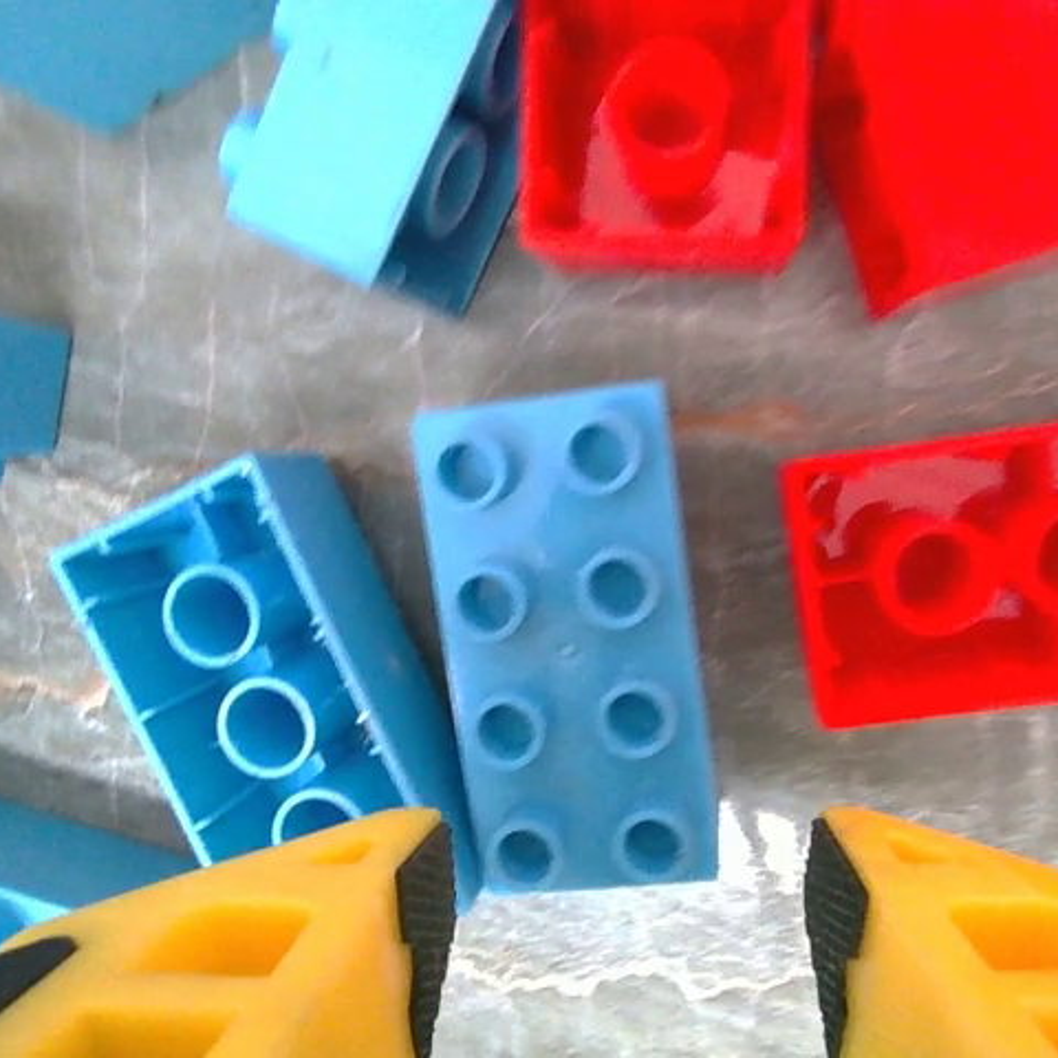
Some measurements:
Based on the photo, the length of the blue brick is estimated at 6.2 cm.
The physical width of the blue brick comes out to 3.1 cm.
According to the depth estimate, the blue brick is 10.5 cm from the camera.
